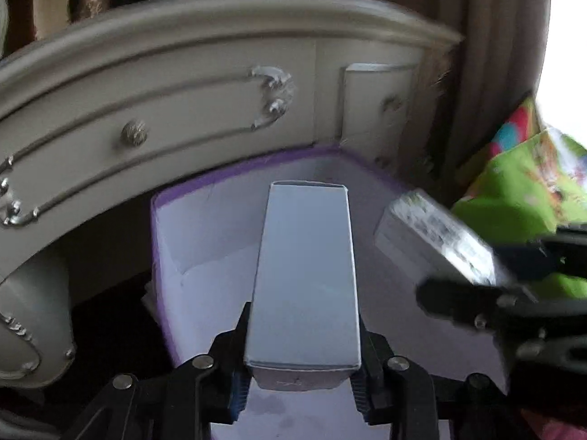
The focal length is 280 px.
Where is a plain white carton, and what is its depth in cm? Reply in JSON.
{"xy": [302, 339], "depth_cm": 8.1}
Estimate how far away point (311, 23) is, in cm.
25.6
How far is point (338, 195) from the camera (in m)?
0.120
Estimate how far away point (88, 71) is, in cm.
17.3
